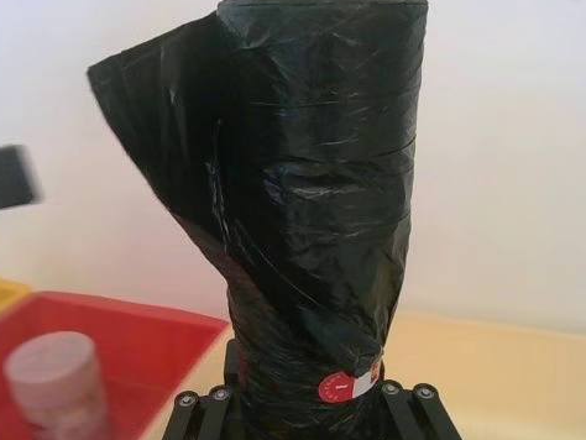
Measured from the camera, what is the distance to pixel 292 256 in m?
0.11

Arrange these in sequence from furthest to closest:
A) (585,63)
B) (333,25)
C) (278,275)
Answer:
(585,63) → (278,275) → (333,25)

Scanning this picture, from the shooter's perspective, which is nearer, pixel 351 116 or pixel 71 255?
pixel 351 116

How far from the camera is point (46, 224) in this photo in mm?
477

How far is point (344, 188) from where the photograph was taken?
0.10 metres

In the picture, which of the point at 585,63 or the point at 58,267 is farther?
the point at 58,267

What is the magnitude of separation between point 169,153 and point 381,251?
5.1 centimetres

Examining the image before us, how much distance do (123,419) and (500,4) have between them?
37.6 cm

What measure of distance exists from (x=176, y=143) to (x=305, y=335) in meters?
0.06

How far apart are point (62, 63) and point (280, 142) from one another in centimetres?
41.8

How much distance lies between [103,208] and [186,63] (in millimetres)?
397

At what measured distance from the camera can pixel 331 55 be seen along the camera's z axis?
0.288ft

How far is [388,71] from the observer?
0.307ft

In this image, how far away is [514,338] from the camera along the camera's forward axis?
0.33m

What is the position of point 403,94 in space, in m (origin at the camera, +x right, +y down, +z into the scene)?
(0.022, -0.025, 0.098)

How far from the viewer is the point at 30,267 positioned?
503 millimetres

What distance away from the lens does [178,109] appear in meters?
0.09

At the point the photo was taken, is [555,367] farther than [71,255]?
No

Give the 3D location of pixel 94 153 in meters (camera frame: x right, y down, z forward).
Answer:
(-0.183, -0.061, 0.446)

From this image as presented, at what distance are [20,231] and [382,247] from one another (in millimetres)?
485

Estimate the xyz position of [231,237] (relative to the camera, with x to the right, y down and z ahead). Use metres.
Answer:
(-0.013, 0.004, 0.106)

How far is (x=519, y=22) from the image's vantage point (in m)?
0.30

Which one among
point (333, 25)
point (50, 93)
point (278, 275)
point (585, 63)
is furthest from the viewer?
point (50, 93)
